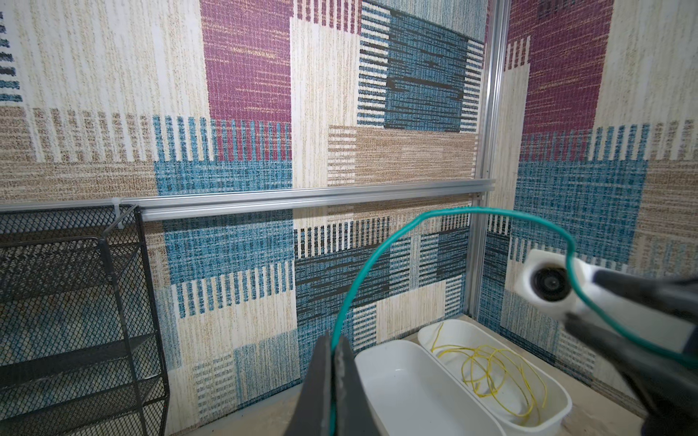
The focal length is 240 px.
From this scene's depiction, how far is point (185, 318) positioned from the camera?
1.399 ft

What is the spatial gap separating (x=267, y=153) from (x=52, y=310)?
372 millimetres

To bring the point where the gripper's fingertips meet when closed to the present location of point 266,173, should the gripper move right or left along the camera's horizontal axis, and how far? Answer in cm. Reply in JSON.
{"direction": "left", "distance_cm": 12.4}

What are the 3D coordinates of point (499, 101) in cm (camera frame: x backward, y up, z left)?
(-66.1, 27.6, -44.6)

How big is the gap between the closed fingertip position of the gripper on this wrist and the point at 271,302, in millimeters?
438

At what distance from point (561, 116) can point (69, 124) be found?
2.925ft

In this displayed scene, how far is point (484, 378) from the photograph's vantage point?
1.715ft

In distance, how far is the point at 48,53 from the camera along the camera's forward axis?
0.971 ft

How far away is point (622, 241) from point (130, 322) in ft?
2.98

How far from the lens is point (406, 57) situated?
0.53 metres

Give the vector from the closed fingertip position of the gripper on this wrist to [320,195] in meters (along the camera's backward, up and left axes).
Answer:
(-0.360, 0.078, 0.026)

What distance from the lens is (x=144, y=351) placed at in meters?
0.38

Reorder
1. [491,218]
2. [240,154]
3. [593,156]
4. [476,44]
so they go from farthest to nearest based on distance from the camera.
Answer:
1. [491,218]
2. [476,44]
3. [593,156]
4. [240,154]

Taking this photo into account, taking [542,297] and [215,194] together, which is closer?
[542,297]

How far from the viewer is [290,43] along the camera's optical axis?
417 millimetres

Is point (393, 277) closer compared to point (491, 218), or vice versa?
point (393, 277)

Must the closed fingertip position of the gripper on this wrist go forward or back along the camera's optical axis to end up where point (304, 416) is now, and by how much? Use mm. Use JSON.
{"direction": "back", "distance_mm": 34}

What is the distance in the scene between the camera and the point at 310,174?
48.4 centimetres

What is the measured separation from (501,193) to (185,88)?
2.516 feet

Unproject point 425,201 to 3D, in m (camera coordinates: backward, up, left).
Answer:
(-0.649, 0.022, -0.239)

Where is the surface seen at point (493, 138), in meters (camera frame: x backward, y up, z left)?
(-0.676, 0.188, -0.439)

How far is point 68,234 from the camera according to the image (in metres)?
0.30

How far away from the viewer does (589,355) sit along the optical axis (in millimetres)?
550

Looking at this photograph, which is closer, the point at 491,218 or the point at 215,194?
the point at 215,194

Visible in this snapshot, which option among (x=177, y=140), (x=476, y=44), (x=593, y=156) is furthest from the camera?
(x=476, y=44)

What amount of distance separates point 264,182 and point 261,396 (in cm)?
41.2

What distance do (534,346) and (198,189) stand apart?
873 millimetres
